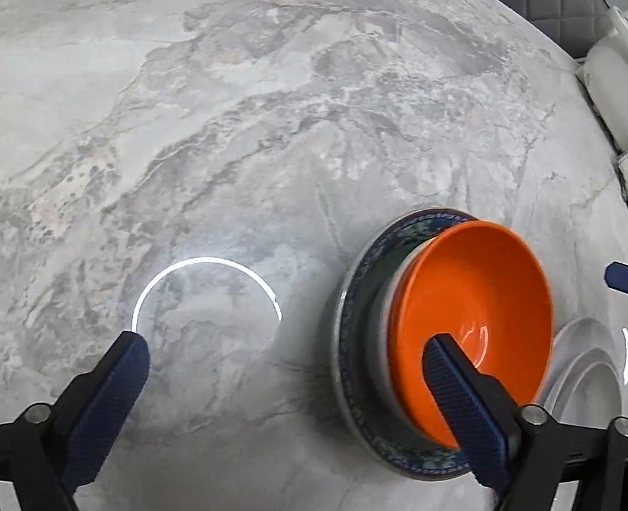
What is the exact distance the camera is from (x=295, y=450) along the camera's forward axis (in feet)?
0.621

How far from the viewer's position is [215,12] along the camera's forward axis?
0.248 meters

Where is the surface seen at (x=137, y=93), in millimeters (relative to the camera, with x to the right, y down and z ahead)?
(-116, -107, 208)

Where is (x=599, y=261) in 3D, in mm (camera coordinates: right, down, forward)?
(346, 12, 347)

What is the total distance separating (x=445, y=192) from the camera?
0.274 meters

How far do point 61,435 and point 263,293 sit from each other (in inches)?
5.89

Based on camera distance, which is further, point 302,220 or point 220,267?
point 302,220

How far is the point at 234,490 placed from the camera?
0.172 m

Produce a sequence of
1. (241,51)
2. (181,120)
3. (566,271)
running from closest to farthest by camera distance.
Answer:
1. (181,120)
2. (241,51)
3. (566,271)

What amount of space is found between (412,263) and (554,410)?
7.85 inches

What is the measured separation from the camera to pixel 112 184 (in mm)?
190

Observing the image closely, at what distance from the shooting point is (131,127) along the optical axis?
202 millimetres

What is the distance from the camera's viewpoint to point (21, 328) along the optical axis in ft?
0.499

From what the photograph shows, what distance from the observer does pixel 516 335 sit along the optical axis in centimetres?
19.1

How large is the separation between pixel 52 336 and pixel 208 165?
0.137 meters

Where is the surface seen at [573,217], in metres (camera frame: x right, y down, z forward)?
(0.296, -0.038, 0.342)

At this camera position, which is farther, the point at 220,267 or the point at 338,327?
the point at 220,267

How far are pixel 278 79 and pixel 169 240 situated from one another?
0.143 metres

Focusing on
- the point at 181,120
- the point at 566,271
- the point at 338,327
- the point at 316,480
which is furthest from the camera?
the point at 566,271

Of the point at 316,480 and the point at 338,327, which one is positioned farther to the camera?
the point at 316,480

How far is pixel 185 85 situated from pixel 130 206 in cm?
9.5

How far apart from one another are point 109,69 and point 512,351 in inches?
12.52

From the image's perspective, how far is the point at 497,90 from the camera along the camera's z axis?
0.351m
